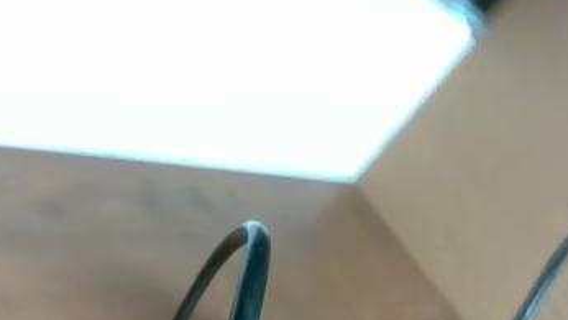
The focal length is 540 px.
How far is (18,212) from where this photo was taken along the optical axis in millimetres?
512

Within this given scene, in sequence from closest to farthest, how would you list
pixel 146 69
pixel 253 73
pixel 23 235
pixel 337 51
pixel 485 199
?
pixel 23 235 < pixel 146 69 < pixel 253 73 < pixel 337 51 < pixel 485 199

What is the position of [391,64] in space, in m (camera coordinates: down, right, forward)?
(-0.165, 0.185, 0.972)

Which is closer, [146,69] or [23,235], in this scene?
[23,235]

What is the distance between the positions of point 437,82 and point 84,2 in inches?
27.22

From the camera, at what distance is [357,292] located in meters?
0.808

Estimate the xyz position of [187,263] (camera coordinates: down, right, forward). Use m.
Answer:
(0.122, -0.114, 0.617)

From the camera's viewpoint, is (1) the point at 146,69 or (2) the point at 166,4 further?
(1) the point at 146,69

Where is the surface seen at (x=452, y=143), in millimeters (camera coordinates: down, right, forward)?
(-27, 292, 974)

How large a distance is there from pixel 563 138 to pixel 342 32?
0.381 meters

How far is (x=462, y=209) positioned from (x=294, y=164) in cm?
30.2

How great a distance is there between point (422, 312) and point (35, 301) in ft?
2.093

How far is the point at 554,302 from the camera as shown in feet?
2.787

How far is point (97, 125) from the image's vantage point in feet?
2.175

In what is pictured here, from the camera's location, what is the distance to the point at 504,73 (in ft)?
3.053

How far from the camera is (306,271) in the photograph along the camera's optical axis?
76.4cm

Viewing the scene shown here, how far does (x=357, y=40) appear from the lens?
859 mm

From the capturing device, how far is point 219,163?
2.760 ft

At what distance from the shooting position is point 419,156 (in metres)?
1.012

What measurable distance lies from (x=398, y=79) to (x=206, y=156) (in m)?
0.411

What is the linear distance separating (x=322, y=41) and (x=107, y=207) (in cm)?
40.3

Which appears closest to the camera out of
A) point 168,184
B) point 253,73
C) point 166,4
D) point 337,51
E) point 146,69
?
point 166,4

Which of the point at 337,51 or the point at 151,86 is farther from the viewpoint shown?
the point at 337,51
